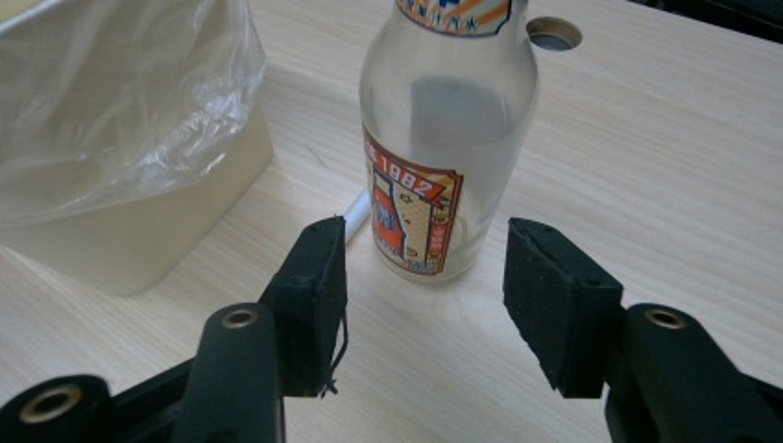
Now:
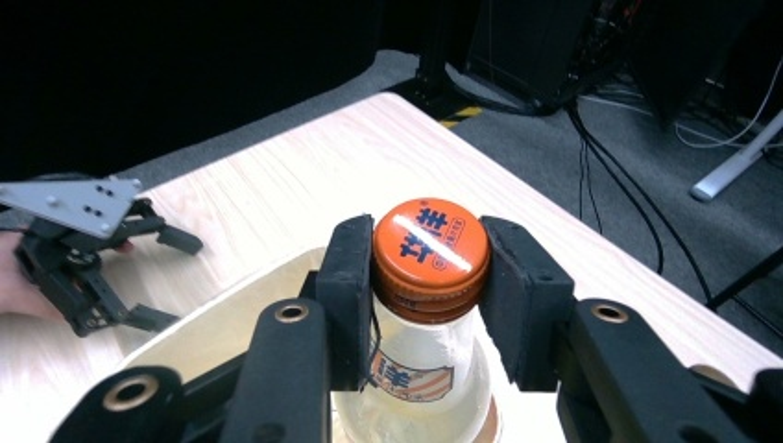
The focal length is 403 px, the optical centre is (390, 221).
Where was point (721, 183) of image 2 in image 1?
out of view
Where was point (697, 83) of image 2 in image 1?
out of view
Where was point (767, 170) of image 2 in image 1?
out of view
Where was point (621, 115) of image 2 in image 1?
out of view
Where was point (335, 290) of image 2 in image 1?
on the gripper
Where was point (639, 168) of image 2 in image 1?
out of view
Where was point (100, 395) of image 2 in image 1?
on the gripper
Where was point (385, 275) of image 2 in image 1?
moved
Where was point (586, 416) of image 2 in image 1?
on the gripper
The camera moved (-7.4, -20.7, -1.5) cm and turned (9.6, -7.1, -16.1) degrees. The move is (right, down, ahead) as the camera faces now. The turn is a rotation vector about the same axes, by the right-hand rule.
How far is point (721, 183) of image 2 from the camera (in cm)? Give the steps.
Match in image 1: out of view, so can't triangulate
Depth ~ 139.2 cm
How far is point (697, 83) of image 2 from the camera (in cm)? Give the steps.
Match in image 1: out of view, so can't triangulate
Depth ~ 136.3 cm
